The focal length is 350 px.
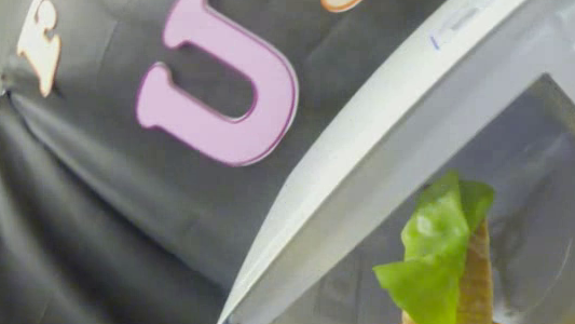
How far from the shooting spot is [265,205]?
0.617m

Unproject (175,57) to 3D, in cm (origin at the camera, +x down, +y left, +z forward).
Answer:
(-19.7, 21.4, 56.7)

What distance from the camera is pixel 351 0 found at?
0.448 metres

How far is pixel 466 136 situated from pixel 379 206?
0.055 meters

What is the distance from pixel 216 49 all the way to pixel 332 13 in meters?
0.198

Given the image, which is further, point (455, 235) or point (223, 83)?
point (223, 83)

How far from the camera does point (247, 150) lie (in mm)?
603

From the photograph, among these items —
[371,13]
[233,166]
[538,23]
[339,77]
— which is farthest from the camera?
[233,166]

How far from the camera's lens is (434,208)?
0.128 m

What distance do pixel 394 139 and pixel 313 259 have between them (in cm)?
8.5

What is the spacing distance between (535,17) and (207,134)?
555 millimetres

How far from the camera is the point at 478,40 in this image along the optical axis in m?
0.116

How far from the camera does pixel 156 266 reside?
640 millimetres

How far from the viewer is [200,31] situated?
53.4 centimetres

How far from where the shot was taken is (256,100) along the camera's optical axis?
1.859 feet

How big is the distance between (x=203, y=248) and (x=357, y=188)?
0.545 metres

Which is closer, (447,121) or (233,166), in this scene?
(447,121)

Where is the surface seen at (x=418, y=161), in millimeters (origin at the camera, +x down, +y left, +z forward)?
(0, -57, 143)

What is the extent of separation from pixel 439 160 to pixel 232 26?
474 mm

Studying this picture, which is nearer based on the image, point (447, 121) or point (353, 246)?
point (447, 121)

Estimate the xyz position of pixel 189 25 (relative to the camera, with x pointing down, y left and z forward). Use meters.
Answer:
(-0.248, 0.189, 0.532)

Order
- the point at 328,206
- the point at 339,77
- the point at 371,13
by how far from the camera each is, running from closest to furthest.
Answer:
the point at 328,206 < the point at 371,13 < the point at 339,77

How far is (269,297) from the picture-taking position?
7.93 inches
